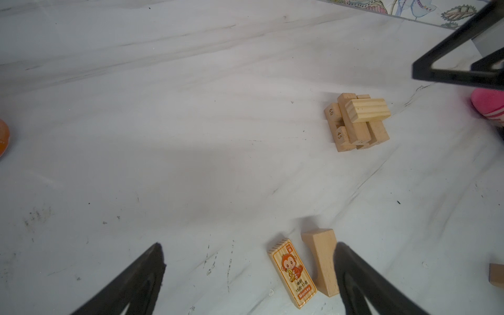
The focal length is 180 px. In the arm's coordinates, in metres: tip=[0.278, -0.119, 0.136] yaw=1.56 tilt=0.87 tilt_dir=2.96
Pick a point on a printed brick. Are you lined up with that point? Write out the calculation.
Printed brick: pixel (293, 275)
Spot straight below the gripper: (226, 241)
Offset right in the image ≈ 0.075 m
Offset up in the image ≈ -0.034 m
Image right, in the arm's axes = (cos(yaw), sin(yaw)) = (cos(1.56), sin(1.56)) = (0.011, 1.000)
Image up, in the arm's axes = (-sin(yaw), cos(yaw)) = (-1.000, 0.011)
Move = offset right × image right + offset up × image up = 0.075 × (0.011, 1.000) + (-0.034) × (-1.000, 0.011) = (0.035, 0.075) m
Target = tip + move = (0.278, -0.119) + (0.035, 0.075) = (0.313, -0.044) m
Length of the move = √(0.035² + 0.075²) = 0.083 m
Lined up (within 0.02 m)? 0.083 ≥ 0.02, so no
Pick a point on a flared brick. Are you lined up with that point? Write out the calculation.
Flared brick: pixel (323, 258)
Spot straight below the gripper: (226, 241)
Offset right in the image ≈ 0.107 m
Offset up in the image ≈ -0.018 m
Image right, in the arm's axes = (cos(yaw), sin(yaw)) = (cos(1.56), sin(1.56)) = (0.011, 1.000)
Image up, in the arm's axes = (-sin(yaw), cos(yaw)) = (-1.000, 0.011)
Move = offset right × image right + offset up × image up = 0.107 × (0.011, 1.000) + (-0.018) × (-1.000, 0.011) = (0.019, 0.107) m
Target = tip + move = (0.278, -0.119) + (0.019, 0.107) = (0.297, -0.012) m
Length of the move = √(0.019² + 0.107²) = 0.109 m
Lined up (within 0.02 m)? 0.109 ≥ 0.02, so no
